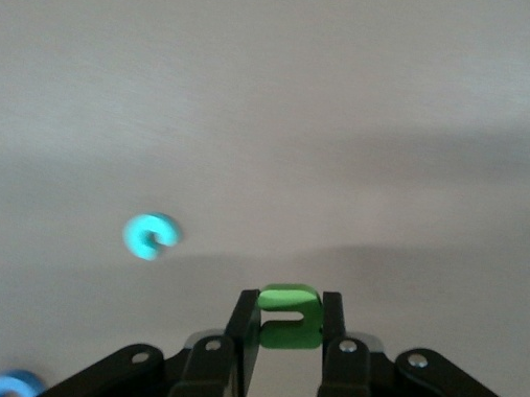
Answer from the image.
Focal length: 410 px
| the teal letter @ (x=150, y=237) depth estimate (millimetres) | 230 |
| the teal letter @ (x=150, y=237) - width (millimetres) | 29 |
